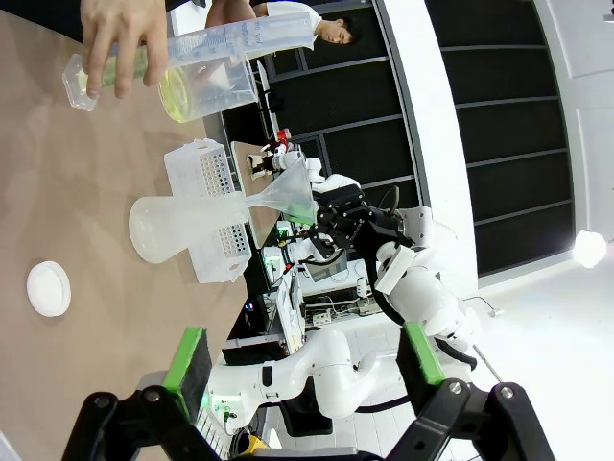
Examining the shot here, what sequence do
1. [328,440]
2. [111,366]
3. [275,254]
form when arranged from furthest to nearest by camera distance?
1. [328,440]
2. [275,254]
3. [111,366]

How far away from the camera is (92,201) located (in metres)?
0.377

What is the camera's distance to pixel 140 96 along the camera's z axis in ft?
1.809

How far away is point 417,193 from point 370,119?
3.837ft

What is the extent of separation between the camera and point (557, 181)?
4.528 meters

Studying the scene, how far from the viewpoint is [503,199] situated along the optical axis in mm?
4537

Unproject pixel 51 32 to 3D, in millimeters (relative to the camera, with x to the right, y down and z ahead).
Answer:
(-318, -255, 292)

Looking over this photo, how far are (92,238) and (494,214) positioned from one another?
5.227m

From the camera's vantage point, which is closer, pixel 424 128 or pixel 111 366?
pixel 111 366

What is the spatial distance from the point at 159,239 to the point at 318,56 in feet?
13.429

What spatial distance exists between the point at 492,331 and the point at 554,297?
1278mm

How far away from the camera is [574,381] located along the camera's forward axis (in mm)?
2787

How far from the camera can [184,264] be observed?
0.630 metres

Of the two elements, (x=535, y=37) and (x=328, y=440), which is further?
(x=535, y=37)

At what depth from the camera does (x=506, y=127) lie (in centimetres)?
422.5

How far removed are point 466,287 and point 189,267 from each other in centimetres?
490.2

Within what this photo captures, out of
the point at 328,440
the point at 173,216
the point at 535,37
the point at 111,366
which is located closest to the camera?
the point at 111,366

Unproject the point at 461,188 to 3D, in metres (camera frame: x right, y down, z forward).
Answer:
(2.088, -0.640, 4.292)

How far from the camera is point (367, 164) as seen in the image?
436.0 centimetres

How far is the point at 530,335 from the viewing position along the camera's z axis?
368.4cm

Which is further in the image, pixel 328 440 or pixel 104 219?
pixel 328 440

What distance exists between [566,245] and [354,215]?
628.6 cm

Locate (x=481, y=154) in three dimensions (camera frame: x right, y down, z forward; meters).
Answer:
(2.439, -1.146, 4.314)
